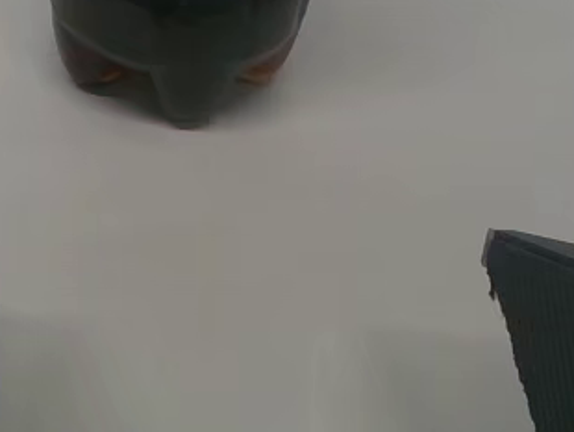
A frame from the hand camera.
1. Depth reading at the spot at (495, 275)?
About 0.10 metres.
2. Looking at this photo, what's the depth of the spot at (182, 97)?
About 0.18 metres.
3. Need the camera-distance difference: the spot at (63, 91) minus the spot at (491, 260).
About 0.08 metres.
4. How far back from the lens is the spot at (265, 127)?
About 0.19 metres.
